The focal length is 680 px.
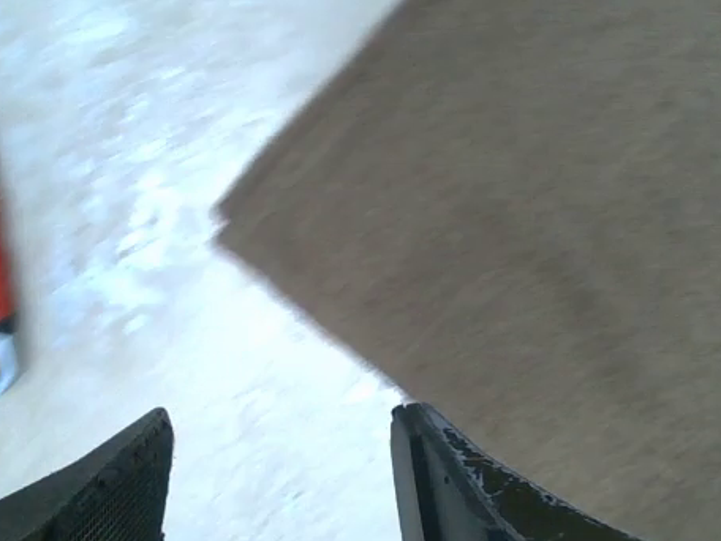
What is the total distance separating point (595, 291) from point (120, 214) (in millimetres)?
174

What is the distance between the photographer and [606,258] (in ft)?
0.805

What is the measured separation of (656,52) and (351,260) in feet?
0.393

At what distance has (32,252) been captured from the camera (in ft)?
0.816

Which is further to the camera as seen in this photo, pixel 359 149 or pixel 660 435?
pixel 660 435

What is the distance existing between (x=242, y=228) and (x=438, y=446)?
147 millimetres

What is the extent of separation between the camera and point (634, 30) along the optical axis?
0.222 meters

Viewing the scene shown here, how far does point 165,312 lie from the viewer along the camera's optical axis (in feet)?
0.838

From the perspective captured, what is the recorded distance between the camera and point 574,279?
0.248 meters

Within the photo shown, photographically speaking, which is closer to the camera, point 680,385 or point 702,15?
point 702,15

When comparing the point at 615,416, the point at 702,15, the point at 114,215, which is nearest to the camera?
the point at 702,15

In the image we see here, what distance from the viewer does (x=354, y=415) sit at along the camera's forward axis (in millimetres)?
267

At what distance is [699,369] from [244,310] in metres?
0.173

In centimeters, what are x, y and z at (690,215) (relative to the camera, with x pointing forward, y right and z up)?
(23.9, 11.3, 1.8)

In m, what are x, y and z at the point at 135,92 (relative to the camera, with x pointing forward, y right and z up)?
(0.231, -0.077, 0.060)

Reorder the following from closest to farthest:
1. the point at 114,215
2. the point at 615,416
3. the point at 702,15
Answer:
1. the point at 702,15
2. the point at 114,215
3. the point at 615,416

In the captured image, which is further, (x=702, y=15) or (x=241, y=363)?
(x=241, y=363)

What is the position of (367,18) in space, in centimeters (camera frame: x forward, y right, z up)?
(22.3, 0.2, 8.1)

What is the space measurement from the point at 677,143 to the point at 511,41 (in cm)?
6.5

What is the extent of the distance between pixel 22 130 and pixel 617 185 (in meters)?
0.207

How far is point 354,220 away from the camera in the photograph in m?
0.243

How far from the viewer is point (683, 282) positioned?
0.811 ft

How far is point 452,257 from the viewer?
247mm
